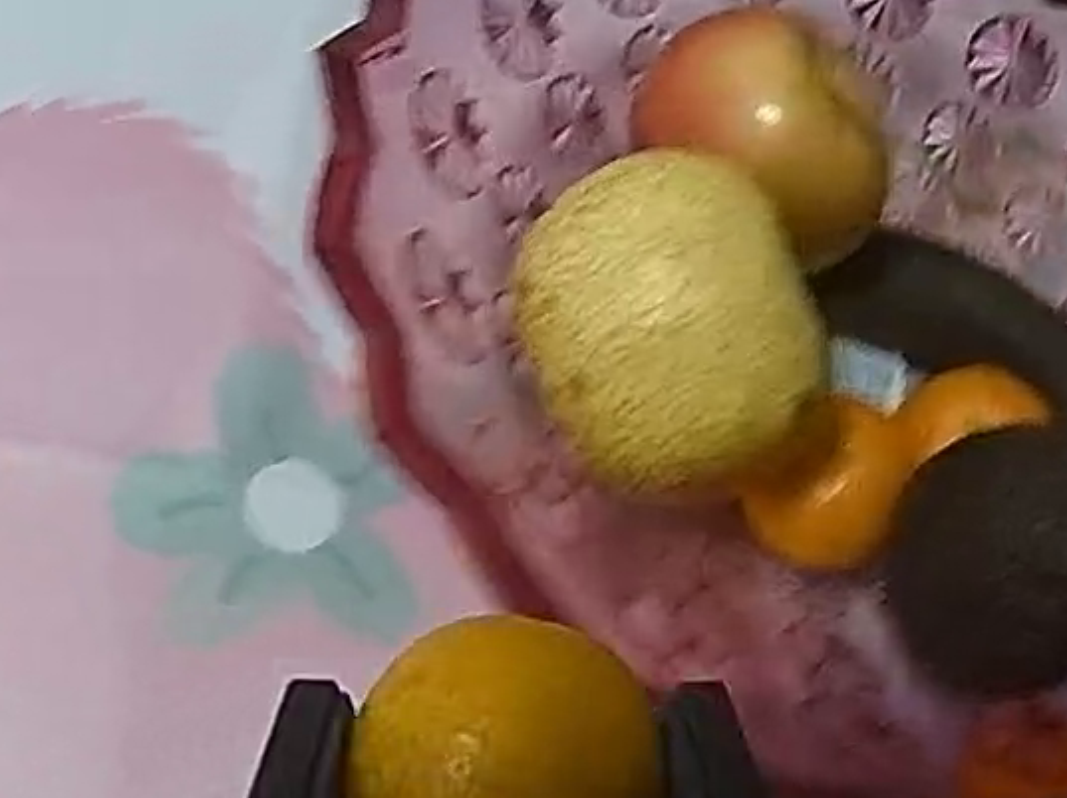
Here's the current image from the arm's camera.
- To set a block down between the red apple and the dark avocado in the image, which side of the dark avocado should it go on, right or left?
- Left
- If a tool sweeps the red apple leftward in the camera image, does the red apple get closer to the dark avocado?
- No
